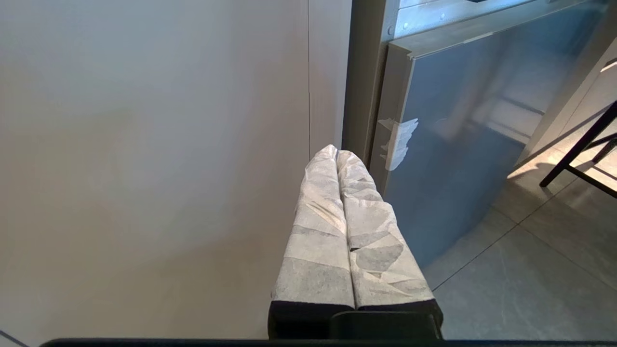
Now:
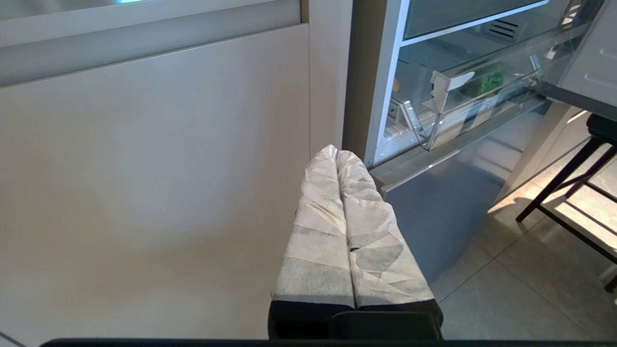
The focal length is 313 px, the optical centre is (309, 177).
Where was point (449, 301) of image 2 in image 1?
[470, 269]
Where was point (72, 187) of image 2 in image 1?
out of view
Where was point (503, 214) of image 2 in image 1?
[525, 179]
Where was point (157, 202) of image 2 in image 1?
out of view
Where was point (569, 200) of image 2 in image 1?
[597, 166]
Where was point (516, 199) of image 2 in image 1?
[538, 165]
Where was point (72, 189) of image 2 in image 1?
out of view
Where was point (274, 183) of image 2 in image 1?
[253, 12]
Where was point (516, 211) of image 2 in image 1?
[539, 176]
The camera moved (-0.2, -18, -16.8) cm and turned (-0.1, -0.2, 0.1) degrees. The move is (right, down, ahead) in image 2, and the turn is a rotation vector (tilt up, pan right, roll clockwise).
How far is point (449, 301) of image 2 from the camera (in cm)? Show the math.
In image 1: (470, 269)
Lens distortion: small
Without the rotation = (470, 269) rotated by (0.1, 0.2, -0.1) degrees = (471, 268)
Shift in y = 268 - 301 = -33 px
Pixels from centre = 268 - 177 = 91 px
Depth = (focal length × move down - pixels from centre × move ahead) / shift = (313 × (-18) - 91 × (-16.8)) / (-33) = (-5634 - (-1528.8)) / (-33) = -4105.2 / (-33) = 124.4 cm
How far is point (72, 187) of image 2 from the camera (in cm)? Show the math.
In image 1: out of view, so can't triangulate
Depth ≈ 32.6 cm
